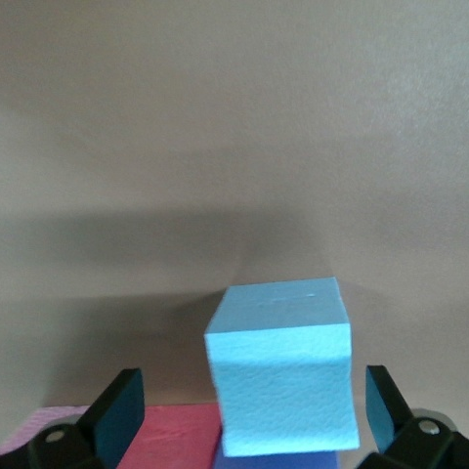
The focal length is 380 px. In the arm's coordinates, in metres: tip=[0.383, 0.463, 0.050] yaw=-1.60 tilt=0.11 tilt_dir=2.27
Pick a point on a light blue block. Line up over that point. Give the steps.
Light blue block: at (278, 337)
Where the gripper would land: (255, 373)
Error right in the image ≈ 0.012 m
Error up in the image ≈ 0.024 m
Image right, in the arm's axes = (cos(yaw), sin(yaw)) = (cos(-1.60), sin(-1.60)) = (-0.029, -1.000)
Image up, in the arm's axes = (-sin(yaw), cos(yaw)) = (1.000, -0.029)
Move = error right · image right + error up · image up = 0.012 · (-0.029, -1.000) + 0.024 · (1.000, -0.029) = (0.024, -0.013) m
Goal = tip + move = (0.383, 0.463) + (0.024, -0.013) = (0.407, 0.450) m
Distance to move = √(0.024² + (-0.013)²) = 0.027 m
Lined up to begin with (within 0.02 m)? 0.027 ≥ 0.02, so no
